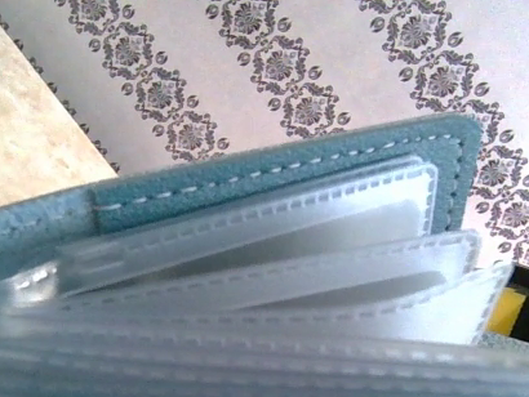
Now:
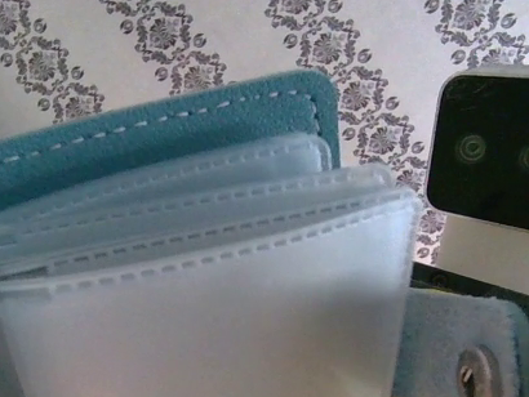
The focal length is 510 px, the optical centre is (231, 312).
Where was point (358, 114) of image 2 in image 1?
[444, 100]
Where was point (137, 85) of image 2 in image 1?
[219, 71]
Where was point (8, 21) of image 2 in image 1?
[98, 7]
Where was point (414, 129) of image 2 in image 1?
[505, 117]
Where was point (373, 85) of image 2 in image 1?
[462, 70]
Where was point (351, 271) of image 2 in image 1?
moved
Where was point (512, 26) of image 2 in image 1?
out of view
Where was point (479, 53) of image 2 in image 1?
out of view
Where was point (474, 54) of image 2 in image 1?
out of view
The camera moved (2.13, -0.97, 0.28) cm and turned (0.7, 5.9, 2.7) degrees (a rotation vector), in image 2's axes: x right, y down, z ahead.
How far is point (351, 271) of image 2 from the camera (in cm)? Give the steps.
Same point in image 1: it moved, so can't triangulate
Depth ≈ 8.5 cm
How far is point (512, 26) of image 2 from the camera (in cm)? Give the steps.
Same point in image 1: out of view, so can't triangulate
Depth ≈ 52.4 cm
